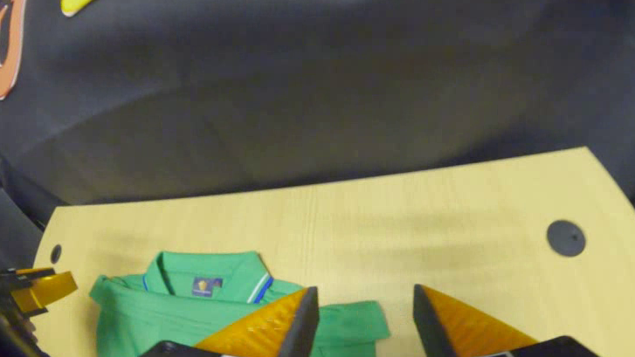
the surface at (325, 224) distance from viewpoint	320 mm
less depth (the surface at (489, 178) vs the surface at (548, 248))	The surface at (548, 248)
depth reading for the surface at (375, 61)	238 mm
